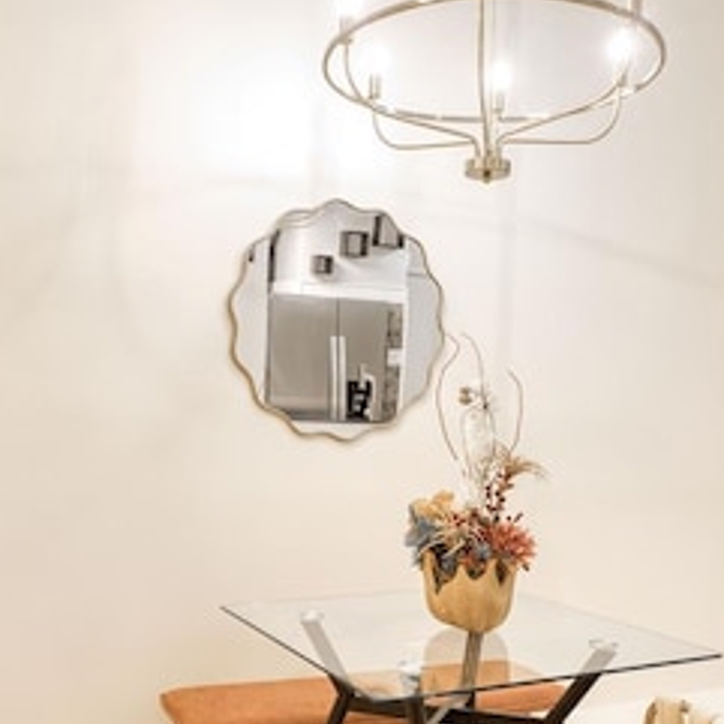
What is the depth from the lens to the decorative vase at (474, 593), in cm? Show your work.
Edge pixels: (421, 581), (517, 581)
Actual size across the line of sight ≈ 21.1 cm
Apparent size = 517 - 421 = 96 px
Focal length ≈ 960 px
Depth = focal length · actual size / apparent size = 960 · 21.1 / 96 = 211.0 cm
